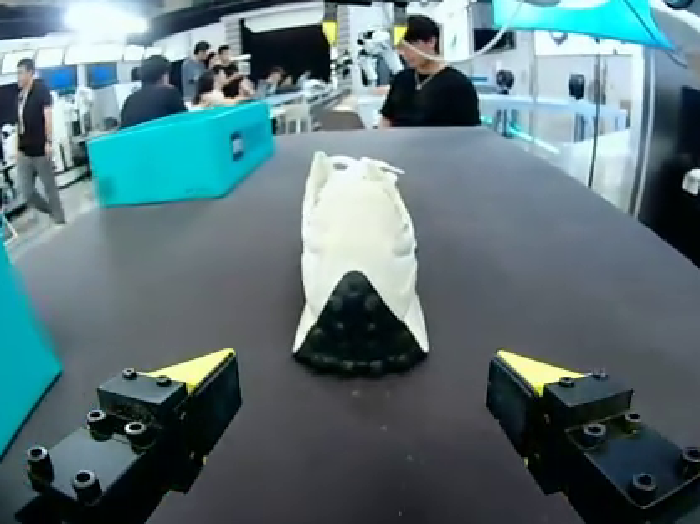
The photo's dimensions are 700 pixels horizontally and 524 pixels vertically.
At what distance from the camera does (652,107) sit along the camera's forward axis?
3.877 feet

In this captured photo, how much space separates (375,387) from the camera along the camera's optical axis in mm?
216

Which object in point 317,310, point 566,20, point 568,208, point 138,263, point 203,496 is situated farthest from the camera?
point 566,20

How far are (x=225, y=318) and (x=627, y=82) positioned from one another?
3599 mm

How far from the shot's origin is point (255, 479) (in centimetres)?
15.9

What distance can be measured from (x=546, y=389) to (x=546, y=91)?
474.4cm

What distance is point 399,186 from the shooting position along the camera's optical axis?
560 mm

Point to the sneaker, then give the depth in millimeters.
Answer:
(359,250), 193 millimeters

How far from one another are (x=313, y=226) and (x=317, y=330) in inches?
2.56

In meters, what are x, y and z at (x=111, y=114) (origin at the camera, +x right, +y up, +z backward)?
(-4.044, 2.309, -4.559)

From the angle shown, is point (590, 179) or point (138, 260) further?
point (590, 179)

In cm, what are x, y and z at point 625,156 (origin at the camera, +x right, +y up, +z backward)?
(158.0, 56.0, -151.3)

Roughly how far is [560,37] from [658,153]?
2863mm

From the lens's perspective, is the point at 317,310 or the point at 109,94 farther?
the point at 109,94

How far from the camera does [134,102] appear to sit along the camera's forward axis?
5.427 feet

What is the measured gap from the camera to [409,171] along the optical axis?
0.642 m

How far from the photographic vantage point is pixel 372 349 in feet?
0.690

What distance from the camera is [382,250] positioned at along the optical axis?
0.196m
